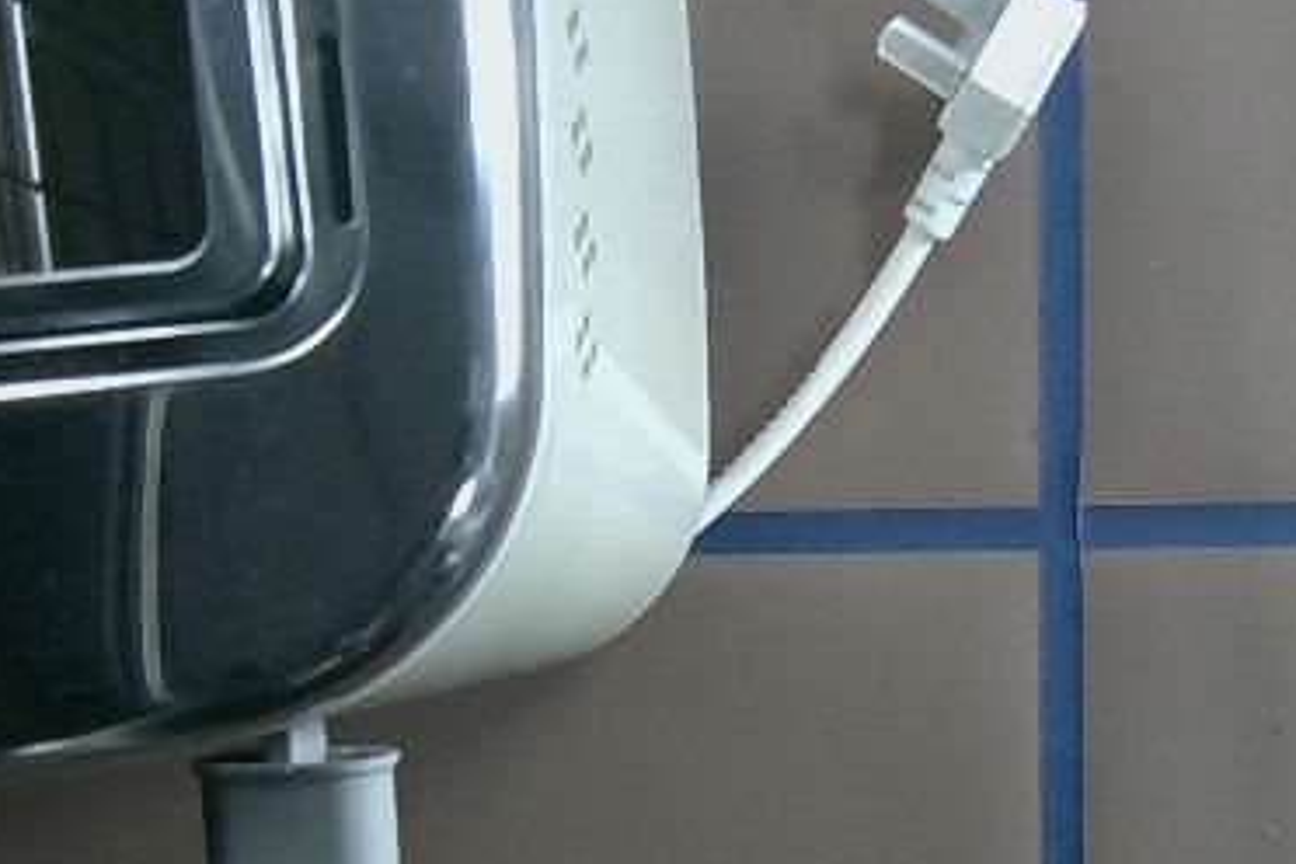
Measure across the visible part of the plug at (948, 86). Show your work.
Actual size ≈ 3.5 cm
Edge pixels: (878, 51), (1025, 125)
Apparent size = √((1025 − 878)² + (125 − 51)²) = 165 px
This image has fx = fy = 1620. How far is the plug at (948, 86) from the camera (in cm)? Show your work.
Distance from the camera = focal length × actual size ÷ apparent size = 1620 × 3.5 ÷ 165 = 34.4 cm
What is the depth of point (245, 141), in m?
0.178
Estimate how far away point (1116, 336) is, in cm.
36.1
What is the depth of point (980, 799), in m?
0.370
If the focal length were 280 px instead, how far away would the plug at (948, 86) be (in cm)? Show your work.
Distance from the camera = focal length × actual size ÷ apparent size = 280 × 3.5 ÷ 165 = 5.9 cm
